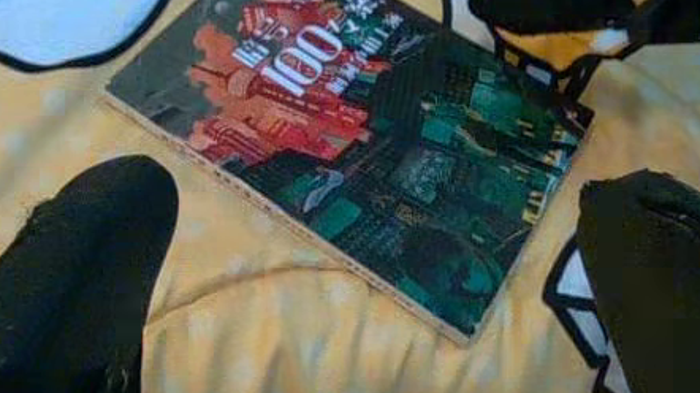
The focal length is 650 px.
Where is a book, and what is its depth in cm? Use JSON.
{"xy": [390, 140], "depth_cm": 31.0}
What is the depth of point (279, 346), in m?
0.254
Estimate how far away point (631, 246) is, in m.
0.088
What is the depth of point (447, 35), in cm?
34.7
